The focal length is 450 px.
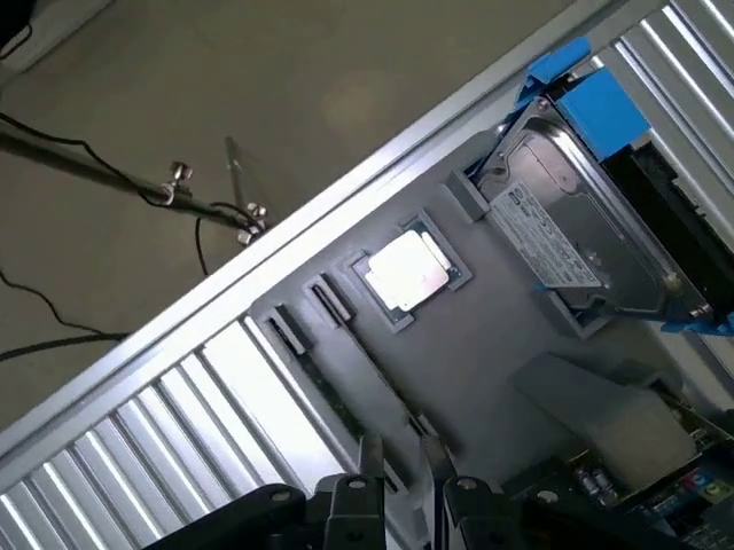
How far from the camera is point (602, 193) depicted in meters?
0.154

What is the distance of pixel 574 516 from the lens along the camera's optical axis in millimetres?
91

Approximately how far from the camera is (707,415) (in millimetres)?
294

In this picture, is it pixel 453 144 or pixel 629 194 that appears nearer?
pixel 629 194

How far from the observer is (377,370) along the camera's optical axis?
0.283 metres

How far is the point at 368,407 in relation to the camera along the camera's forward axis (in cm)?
30.1

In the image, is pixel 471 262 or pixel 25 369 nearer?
pixel 471 262

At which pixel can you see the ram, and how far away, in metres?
(373, 384), 0.301 metres

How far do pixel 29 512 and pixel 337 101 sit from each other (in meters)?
1.092

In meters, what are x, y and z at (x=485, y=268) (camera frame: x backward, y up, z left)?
(-0.298, 0.008, -0.079)

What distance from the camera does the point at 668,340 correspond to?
0.297 meters

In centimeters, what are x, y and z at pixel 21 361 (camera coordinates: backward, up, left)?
(-124.7, -22.7, 96.3)

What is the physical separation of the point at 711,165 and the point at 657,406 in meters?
0.225

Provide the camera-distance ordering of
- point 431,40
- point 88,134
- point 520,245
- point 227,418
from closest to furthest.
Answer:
point 520,245, point 227,418, point 431,40, point 88,134

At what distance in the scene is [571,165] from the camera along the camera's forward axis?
6.21 inches

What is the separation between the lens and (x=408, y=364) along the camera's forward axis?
300mm

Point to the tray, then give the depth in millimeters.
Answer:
(493, 344), 297 millimeters

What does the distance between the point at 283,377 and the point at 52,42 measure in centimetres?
145.8

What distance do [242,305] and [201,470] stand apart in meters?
0.123
